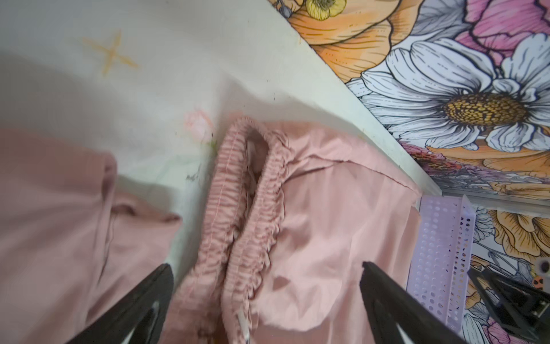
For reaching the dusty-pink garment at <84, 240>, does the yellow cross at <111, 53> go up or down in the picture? down
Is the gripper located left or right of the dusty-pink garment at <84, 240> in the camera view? right
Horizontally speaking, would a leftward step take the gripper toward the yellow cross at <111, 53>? yep
